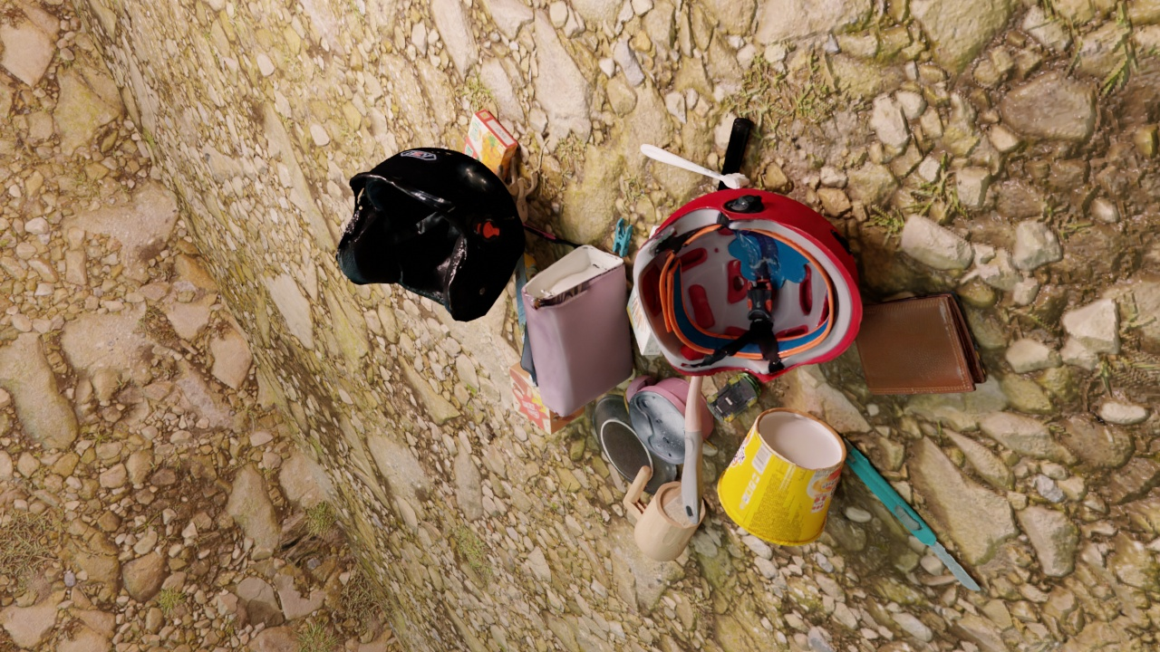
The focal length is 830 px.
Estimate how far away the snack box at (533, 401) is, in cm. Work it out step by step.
Edges: (509, 367), (578, 416)
Physical span: about 13.9 cm
Apparent span = sqrt((578 - 509)^2 + (416 - 367)^2) = 85 px
Depth = focal length * physical span / apparent span = 830 * 13.9 / 85 = 135.7 cm
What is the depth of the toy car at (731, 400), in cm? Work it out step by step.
Edges: (712, 414), (757, 379)
Physical span: about 7.2 cm
Apparent span = sqrt((757 - 712)^2 + (414 - 379)^2) = 57 px
Depth = focal length * physical span / apparent span = 830 * 7.2 / 57 = 104.8 cm
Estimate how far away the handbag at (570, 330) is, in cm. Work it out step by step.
Edges: (574, 248), (594, 400)
Physical span: about 21.3 cm
Apparent span = sqrt((594 - 574)^2 + (400 - 248)^2) = 153 px
Depth = focal length * physical span / apparent span = 830 * 21.3 / 153 = 115.5 cm
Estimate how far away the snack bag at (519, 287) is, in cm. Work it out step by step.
Edges: (521, 257), (532, 381)
Physical span: about 18.4 cm
Apparent span = sqrt((532 - 521)^2 + (381 - 257)^2) = 124 px
Depth = focal length * physical span / apparent span = 830 * 18.4 / 124 = 123.2 cm
